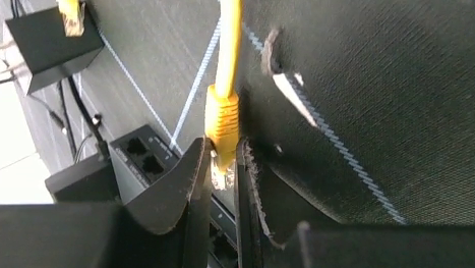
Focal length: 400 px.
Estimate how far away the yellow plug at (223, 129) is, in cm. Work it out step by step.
Real size ≈ 1.2 cm
Opposite edges: (205, 129), (238, 129)
Size in the image = 238 - 205 = 33 px
Depth = focal length * real size / size in the image = 400 * 1.2 / 33 = 14.5 cm
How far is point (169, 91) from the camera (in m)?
0.19
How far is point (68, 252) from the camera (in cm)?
3.2
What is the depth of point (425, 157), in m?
0.09
